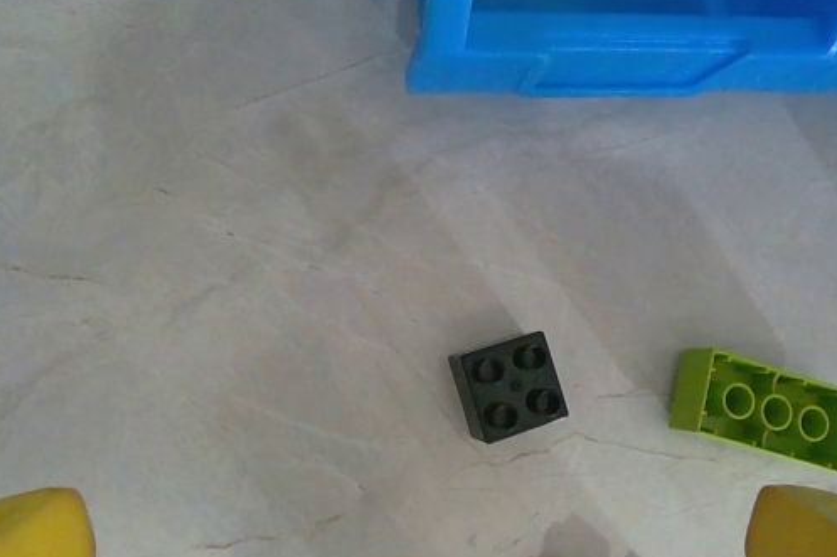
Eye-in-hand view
Is the green brick @ 763,408 farther than 0.085 m from the gripper's fingertips by straight-line distance? yes
Gripper needs clearance from the black cube @ 507,386. Right or left? left
